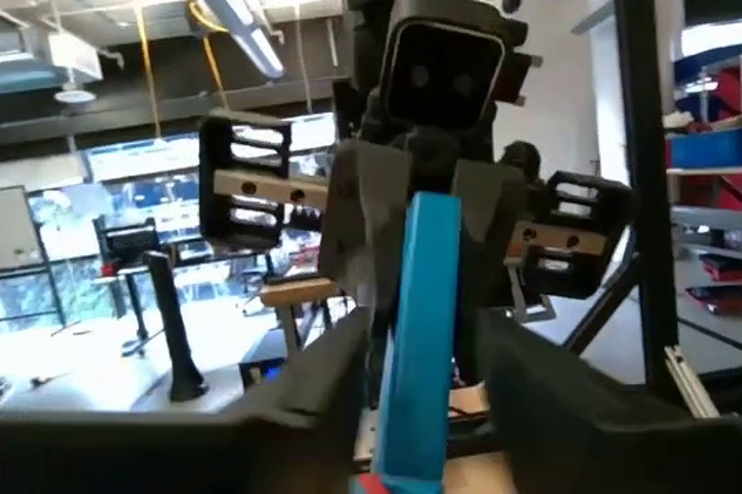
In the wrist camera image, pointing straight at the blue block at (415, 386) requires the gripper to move down.
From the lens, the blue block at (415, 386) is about 108 mm away.
